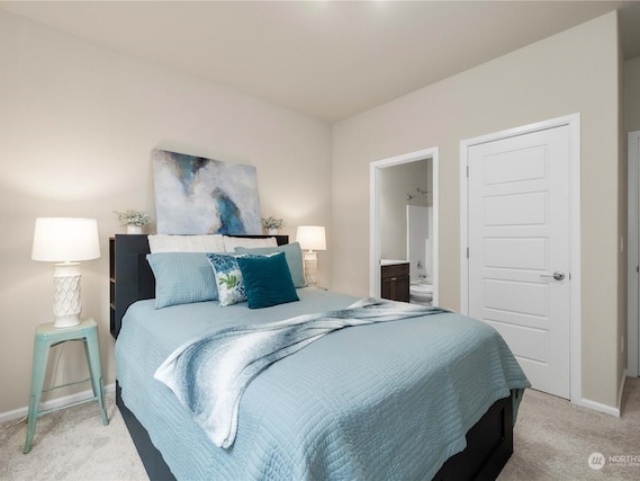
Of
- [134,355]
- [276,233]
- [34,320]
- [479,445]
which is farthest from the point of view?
[276,233]

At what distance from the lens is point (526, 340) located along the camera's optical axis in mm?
2684

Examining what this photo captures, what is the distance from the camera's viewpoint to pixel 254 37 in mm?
2452

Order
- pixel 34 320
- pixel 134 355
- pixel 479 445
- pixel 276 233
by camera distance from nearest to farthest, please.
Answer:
pixel 479 445 < pixel 134 355 < pixel 34 320 < pixel 276 233

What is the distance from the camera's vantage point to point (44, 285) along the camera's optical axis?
2245mm

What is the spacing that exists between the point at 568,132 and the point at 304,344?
2.55 meters

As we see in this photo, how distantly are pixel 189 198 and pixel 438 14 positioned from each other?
237 cm

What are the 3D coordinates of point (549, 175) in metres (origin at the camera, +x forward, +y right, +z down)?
(2.55, 1.77, -0.50)

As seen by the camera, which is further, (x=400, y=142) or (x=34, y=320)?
(x=400, y=142)

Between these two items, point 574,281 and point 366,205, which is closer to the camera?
point 574,281

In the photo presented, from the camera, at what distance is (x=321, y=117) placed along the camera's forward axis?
4.08 m

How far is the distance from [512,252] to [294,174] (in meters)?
2.38

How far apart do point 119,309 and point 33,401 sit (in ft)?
2.18

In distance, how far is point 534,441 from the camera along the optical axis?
1959 millimetres

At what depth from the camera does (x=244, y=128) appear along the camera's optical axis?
3.36 metres

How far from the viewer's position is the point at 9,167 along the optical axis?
6.95ft

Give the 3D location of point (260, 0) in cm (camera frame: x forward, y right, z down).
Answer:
(207, -39, -154)

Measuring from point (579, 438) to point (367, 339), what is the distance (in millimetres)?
1677

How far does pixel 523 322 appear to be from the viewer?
2.70 meters

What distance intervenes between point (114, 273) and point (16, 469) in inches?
47.5

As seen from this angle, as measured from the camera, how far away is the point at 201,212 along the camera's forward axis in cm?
289

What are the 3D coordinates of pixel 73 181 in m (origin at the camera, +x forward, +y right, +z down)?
(2.36, -1.84, -0.44)

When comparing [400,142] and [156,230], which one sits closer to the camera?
[156,230]
